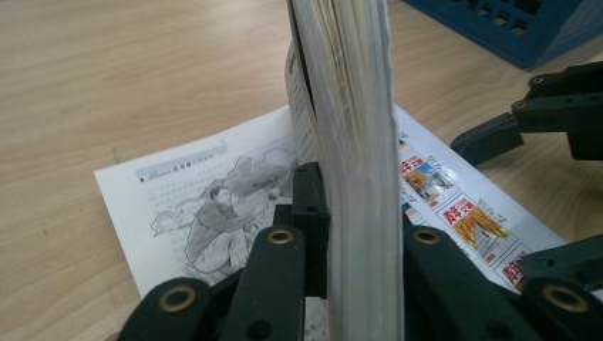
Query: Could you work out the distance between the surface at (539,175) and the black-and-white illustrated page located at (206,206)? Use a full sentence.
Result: As the crow flies, the surface at (539,175) to the black-and-white illustrated page located at (206,206) is 21.5 cm.
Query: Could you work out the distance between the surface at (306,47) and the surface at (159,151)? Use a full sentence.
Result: As the crow flies, the surface at (306,47) to the surface at (159,151) is 14.8 cm.
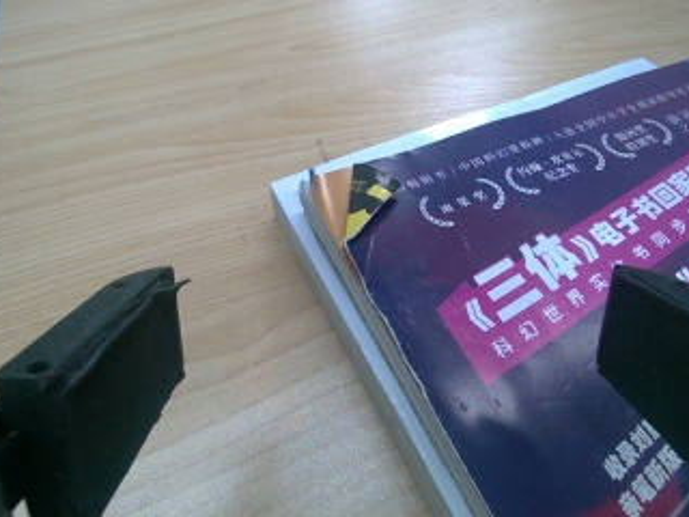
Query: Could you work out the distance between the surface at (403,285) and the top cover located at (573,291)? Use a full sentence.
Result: As the crow flies, the surface at (403,285) to the top cover located at (573,291) is 4.9 cm.
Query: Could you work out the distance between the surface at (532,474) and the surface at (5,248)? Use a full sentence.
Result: As the crow flies, the surface at (532,474) to the surface at (5,248) is 19.7 cm.
